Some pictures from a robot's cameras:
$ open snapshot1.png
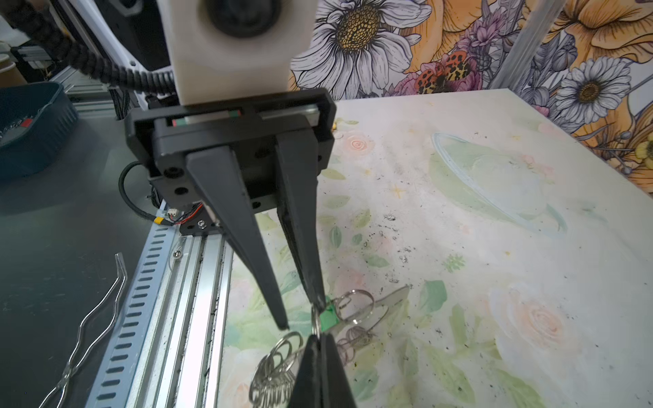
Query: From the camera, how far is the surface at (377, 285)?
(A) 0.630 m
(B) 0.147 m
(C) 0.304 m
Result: C
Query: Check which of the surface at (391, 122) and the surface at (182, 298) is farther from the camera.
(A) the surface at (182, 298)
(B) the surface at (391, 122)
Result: B
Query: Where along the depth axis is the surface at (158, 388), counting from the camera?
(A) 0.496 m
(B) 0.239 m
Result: B
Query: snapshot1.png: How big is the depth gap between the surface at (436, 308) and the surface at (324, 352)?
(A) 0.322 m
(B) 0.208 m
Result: B
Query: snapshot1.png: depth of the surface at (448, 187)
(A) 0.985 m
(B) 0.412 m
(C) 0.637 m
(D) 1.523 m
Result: B
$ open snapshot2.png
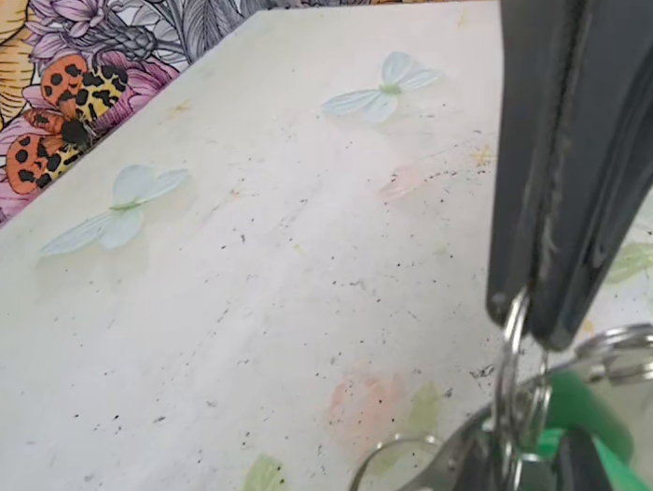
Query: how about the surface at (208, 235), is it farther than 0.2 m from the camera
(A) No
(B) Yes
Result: B
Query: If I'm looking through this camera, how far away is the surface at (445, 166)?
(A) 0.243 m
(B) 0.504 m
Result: B
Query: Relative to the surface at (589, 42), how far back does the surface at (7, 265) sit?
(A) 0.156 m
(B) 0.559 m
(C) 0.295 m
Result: B
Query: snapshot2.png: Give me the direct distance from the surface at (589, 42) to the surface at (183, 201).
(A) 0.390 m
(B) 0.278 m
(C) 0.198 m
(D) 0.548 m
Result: D
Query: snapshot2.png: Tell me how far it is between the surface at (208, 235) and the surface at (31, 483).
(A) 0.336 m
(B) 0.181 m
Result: B
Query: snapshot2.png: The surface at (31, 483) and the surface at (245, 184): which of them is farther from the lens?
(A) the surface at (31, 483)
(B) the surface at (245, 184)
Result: B
